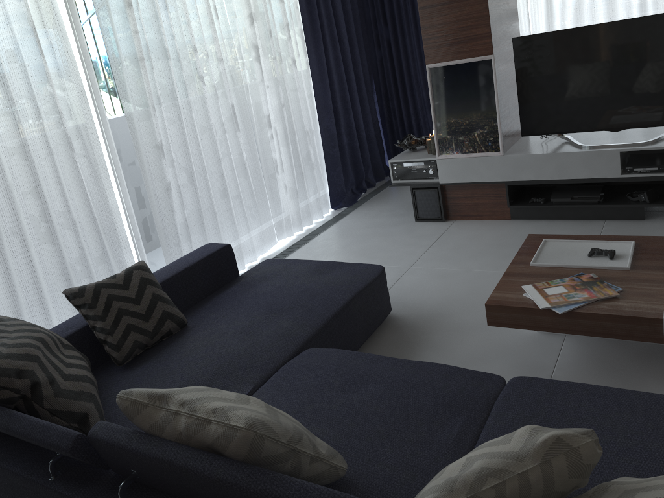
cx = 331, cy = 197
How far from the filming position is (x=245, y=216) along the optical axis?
13.9 ft

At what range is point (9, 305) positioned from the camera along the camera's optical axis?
9.28 feet

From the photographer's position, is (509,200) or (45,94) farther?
(509,200)

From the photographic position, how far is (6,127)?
2.85 meters

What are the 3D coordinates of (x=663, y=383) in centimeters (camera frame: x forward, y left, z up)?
(220, -127, -71)

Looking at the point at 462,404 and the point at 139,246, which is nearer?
the point at 462,404

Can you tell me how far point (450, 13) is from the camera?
3989 mm

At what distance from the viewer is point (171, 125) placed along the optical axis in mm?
3708

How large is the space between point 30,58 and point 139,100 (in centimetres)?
66

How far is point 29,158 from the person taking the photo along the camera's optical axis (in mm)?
2894

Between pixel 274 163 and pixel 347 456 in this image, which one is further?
pixel 274 163

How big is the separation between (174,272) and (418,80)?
3652 millimetres

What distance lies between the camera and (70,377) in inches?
76.9

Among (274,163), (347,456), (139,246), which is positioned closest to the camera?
(347,456)

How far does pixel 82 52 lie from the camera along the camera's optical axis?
3286 millimetres

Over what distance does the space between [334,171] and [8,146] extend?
2944mm

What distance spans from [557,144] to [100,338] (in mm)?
3218

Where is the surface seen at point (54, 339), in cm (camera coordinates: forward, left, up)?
(211, 102, -52)

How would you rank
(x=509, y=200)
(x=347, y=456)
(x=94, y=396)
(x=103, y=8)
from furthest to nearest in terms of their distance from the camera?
1. (x=509, y=200)
2. (x=103, y=8)
3. (x=94, y=396)
4. (x=347, y=456)

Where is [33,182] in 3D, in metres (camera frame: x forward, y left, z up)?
(2.92, 1.52, 0.08)

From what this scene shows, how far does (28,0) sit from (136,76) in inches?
27.0

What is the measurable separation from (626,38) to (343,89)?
251 centimetres

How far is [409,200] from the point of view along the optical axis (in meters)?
5.19
